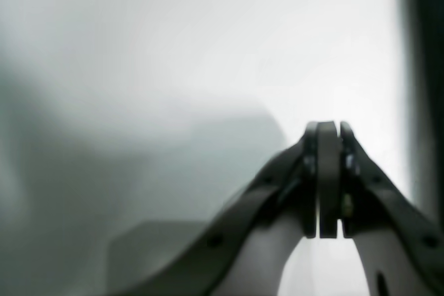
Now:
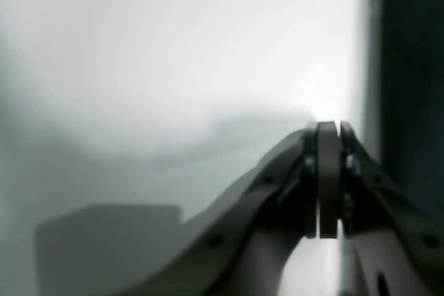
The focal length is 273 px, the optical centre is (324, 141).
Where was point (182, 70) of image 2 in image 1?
[284, 63]
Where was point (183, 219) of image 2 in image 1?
hidden
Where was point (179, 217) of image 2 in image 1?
hidden
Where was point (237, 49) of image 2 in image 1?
[322, 46]
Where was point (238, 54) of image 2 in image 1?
[323, 50]
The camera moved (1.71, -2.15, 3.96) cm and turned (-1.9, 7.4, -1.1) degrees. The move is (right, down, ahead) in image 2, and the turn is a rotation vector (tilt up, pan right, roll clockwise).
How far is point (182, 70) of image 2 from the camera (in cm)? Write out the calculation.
In image 1: (284, 63)
Lens distortion: small
Without the rotation = (284, 63) rotated by (1.9, -7.4, 1.1) degrees = (248, 50)
Shift in x = 248 − 182 = 66 px
Pixels from centre = 248 − 324 = -76 px
Depth = (focal length × move right − pixels from centre × move ahead) / shift = (273 × 1.71 − (-76) × 3.96) / 66 = (466.83 − (-300.96)) / 66 = 767.79 / 66 = 11.6 cm
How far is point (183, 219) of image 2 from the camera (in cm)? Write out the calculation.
In image 1: hidden, so can't triangulate
Estimated depth ≈ 11.5 cm
